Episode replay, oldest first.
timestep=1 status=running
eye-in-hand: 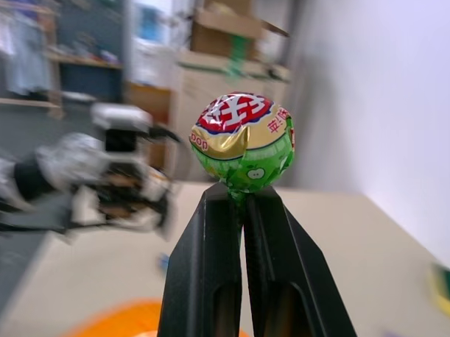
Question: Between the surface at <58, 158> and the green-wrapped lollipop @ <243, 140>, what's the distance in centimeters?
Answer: 31.6 centimetres

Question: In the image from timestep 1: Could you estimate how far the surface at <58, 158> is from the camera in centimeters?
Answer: 32.2 centimetres

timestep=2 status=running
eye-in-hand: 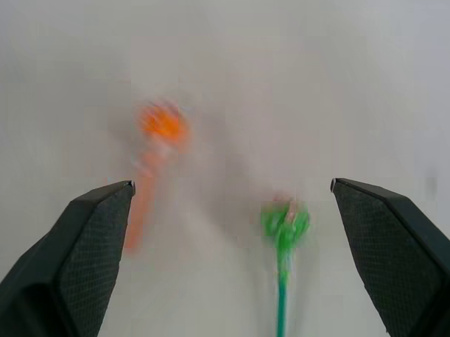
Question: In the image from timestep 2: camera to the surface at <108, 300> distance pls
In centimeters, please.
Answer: 8.0 centimetres

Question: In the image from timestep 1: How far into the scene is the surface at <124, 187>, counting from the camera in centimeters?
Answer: 31.1 centimetres

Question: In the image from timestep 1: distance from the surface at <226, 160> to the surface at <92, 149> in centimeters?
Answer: 26.6 centimetres

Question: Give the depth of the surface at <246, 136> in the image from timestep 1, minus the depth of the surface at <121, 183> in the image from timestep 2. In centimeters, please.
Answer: -2.4 centimetres

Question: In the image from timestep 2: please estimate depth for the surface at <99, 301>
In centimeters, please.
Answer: 7.3 centimetres

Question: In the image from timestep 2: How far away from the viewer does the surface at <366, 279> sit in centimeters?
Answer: 8.1 centimetres

